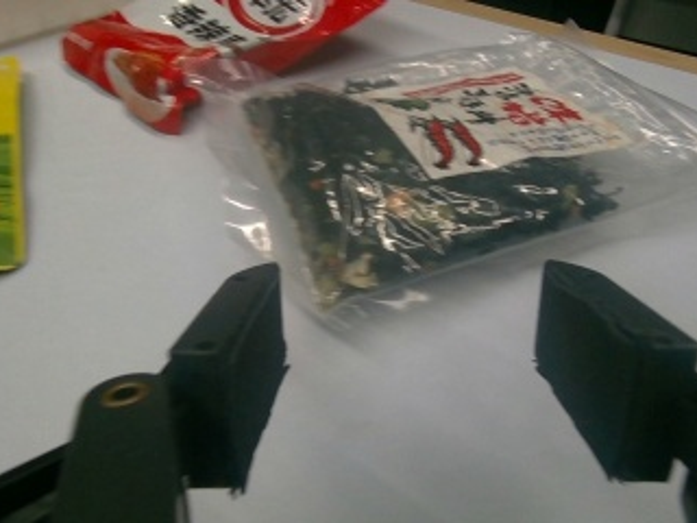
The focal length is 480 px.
**Question:** Would point (62, 271) be farther from the viewpoint than point (255, 201)? True or false?
**Answer:** False

**Question:** How far into the scene is point (554, 323), counting from the camera?
**Answer:** 8.9 cm

**Question:** How far from the camera would you say point (33, 64) is?
**Answer:** 33.4 cm

